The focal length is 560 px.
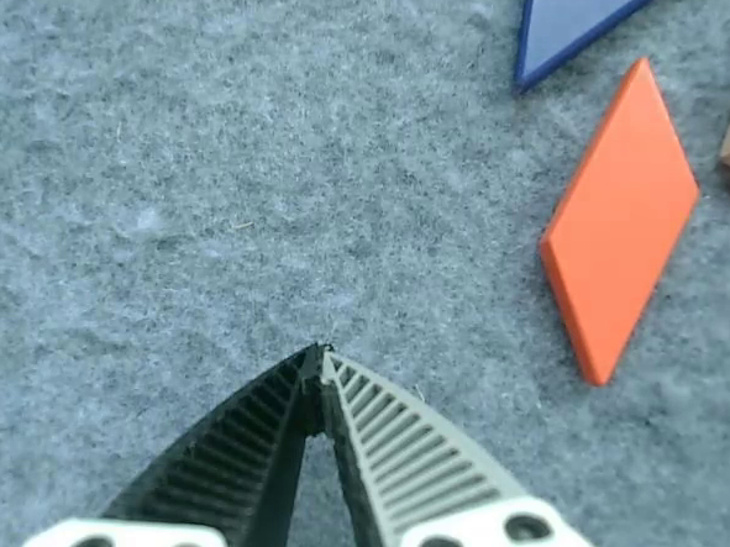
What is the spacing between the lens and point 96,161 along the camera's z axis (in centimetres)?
14.0

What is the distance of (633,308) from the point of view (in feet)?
0.405

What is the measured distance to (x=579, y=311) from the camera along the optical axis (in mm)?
124

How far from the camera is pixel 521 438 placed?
130mm

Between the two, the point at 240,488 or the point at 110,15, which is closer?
the point at 240,488

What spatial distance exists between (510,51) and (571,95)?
0.060 feet

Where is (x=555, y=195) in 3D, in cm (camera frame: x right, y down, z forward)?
(4.6, -1.9, 13.5)

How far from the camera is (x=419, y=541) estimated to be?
0.232 feet

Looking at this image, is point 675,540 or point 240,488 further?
point 675,540

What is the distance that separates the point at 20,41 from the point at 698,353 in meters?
0.185

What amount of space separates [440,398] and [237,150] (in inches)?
3.09

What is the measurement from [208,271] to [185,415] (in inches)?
1.39

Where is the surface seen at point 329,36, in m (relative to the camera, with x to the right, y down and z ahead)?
(-0.009, -0.059, 0.141)

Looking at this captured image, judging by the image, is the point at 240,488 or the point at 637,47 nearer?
the point at 240,488

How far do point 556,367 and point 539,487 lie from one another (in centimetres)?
2.8

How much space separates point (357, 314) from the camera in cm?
13.4

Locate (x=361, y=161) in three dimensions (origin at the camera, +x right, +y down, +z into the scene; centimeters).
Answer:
(-0.1, -2.8, 13.8)

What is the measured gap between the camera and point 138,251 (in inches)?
5.42

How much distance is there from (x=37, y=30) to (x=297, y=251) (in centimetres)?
9.0

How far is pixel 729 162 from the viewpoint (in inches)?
5.11

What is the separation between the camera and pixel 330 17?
142mm
